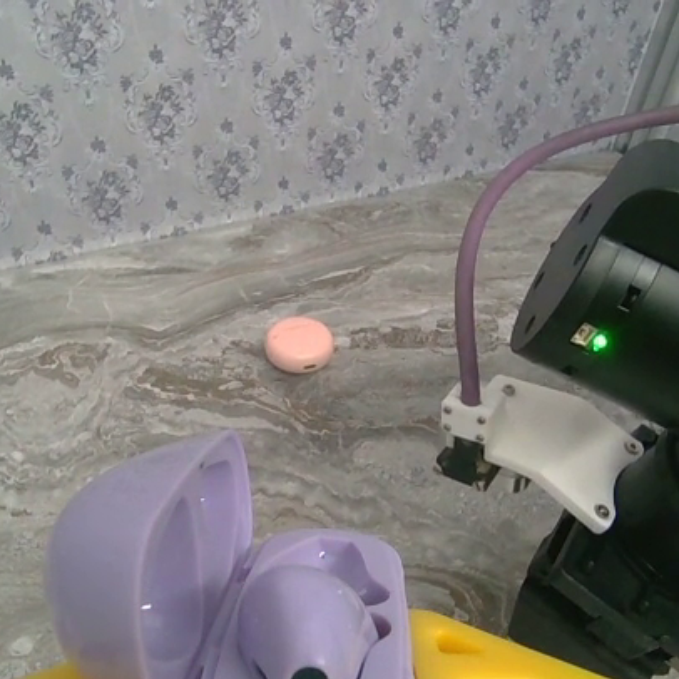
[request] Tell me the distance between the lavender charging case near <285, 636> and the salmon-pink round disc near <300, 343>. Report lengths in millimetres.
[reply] roughly 399 millimetres
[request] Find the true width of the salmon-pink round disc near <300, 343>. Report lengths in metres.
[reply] It measures about 0.05 metres.
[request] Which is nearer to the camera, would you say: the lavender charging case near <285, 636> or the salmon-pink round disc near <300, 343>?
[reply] The lavender charging case is nearer.
